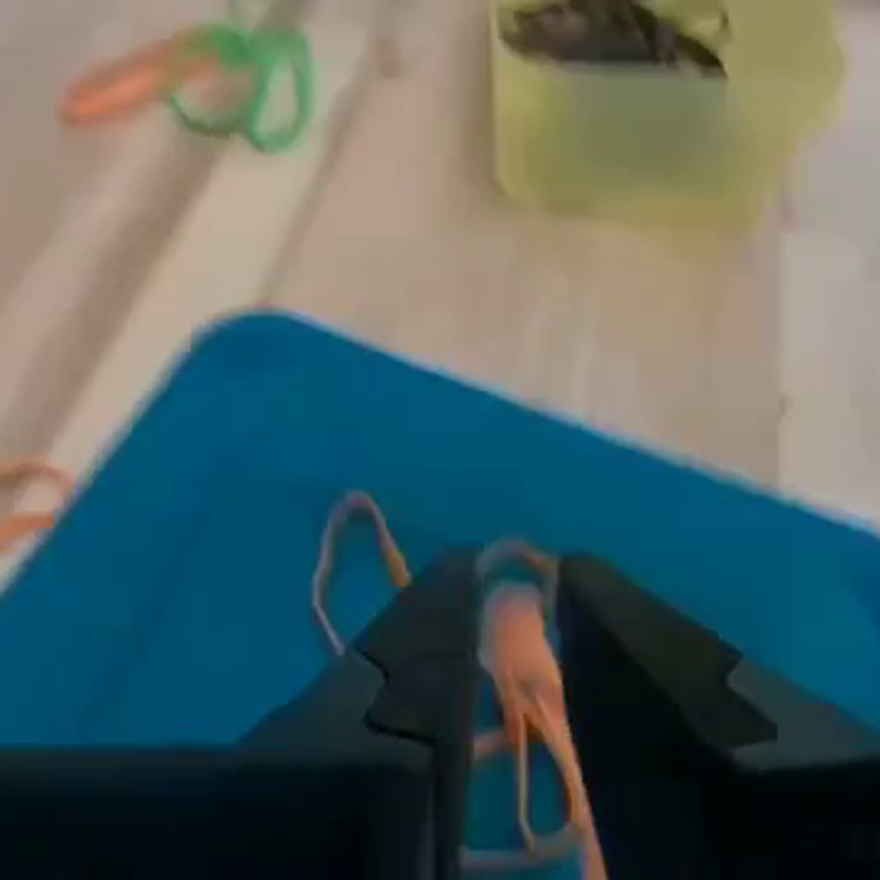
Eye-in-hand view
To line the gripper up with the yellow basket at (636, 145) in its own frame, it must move 56 mm up.
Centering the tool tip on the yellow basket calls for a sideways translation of 58 mm to the right.
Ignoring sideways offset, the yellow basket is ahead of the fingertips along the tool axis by 217 mm.
